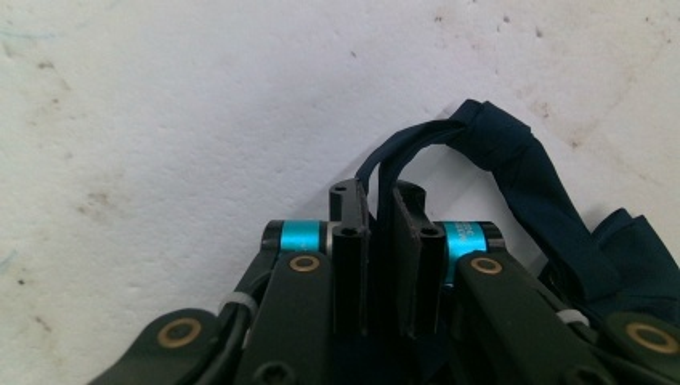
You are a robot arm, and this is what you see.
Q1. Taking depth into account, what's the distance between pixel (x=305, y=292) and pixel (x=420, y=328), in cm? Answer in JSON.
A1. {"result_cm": 3.4}

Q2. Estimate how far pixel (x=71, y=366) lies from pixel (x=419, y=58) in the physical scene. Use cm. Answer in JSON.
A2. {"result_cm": 16.0}

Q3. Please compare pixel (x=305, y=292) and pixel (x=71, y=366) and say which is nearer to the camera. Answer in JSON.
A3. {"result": "pixel (x=305, y=292)"}

